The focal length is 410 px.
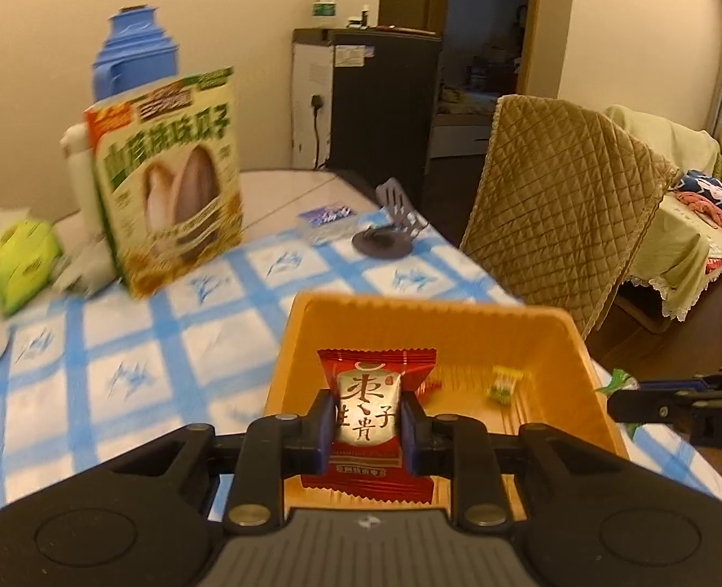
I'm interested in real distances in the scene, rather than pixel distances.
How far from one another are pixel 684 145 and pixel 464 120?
1.833 metres

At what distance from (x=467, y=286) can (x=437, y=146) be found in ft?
9.684

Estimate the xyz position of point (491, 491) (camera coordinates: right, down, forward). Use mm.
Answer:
(24, 36, 65)

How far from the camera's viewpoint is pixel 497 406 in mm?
361

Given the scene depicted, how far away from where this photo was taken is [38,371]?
34.5 cm

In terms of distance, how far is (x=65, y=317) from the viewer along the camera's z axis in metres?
0.417

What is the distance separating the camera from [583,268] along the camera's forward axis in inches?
30.44

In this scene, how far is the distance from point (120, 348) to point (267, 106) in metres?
0.940

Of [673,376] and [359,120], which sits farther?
[673,376]

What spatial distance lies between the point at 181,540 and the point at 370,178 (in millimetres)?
1037

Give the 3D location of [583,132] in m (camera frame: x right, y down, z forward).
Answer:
(0.456, -0.334, 0.697)

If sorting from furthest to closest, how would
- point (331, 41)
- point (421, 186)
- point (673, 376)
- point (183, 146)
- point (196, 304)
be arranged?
point (673, 376), point (421, 186), point (331, 41), point (196, 304), point (183, 146)

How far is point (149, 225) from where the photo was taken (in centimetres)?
41.9

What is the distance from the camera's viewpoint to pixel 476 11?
3156 millimetres

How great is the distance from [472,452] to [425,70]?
103.7 centimetres

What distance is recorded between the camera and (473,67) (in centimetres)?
368.2

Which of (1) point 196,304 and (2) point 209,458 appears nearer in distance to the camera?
(2) point 209,458

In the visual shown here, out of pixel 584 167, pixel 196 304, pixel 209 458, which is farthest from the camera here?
pixel 584 167

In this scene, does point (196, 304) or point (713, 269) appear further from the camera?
point (713, 269)

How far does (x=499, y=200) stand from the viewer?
0.903 meters

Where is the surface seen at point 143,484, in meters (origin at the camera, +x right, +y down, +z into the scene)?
(-0.041, 0.036, 0.062)

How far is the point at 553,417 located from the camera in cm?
34.0

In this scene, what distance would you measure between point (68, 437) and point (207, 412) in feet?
0.487
